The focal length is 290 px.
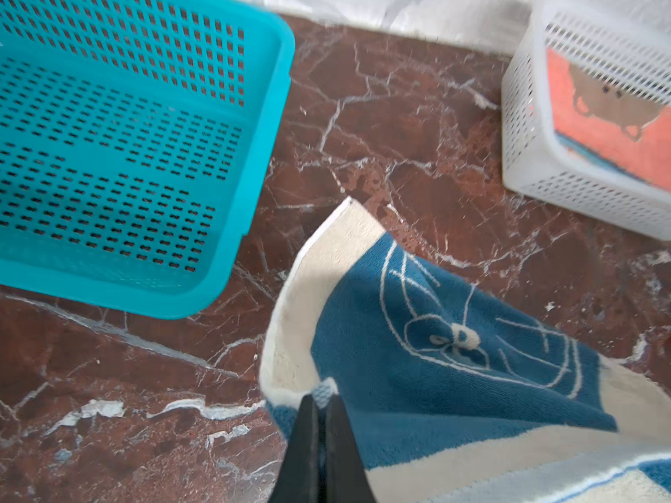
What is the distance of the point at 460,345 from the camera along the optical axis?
0.964ft

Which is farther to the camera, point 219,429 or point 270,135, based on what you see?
point 219,429

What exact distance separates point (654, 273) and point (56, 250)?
0.73 m

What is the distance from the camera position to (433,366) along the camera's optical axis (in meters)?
0.27

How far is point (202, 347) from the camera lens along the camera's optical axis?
26.6cm

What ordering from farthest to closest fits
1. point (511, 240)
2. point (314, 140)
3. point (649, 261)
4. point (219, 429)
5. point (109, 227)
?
1. point (649, 261)
2. point (511, 240)
3. point (314, 140)
4. point (109, 227)
5. point (219, 429)

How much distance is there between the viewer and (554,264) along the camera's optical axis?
15.47 inches

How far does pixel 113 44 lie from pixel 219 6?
0.13 m

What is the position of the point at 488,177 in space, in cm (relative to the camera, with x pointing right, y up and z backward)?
(21.2, 9.5, -41.0)

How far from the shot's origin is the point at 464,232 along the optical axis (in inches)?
14.69

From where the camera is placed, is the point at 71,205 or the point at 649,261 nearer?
the point at 71,205

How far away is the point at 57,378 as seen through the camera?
234 mm

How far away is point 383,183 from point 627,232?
381 millimetres

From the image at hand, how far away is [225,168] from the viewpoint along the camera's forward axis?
1.044 ft

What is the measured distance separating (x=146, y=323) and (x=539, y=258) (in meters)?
0.46

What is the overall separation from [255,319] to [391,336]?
0.13 meters

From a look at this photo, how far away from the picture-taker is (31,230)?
0.837ft

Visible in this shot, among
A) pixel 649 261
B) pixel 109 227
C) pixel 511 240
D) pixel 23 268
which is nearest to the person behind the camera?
pixel 23 268

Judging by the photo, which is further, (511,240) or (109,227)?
(511,240)

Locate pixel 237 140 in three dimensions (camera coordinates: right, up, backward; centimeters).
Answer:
(-11.4, 12.0, -33.1)

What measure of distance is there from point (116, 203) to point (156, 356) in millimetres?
146

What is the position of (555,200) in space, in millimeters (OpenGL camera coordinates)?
(294, 64, -399)

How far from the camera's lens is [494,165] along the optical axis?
1.373 ft
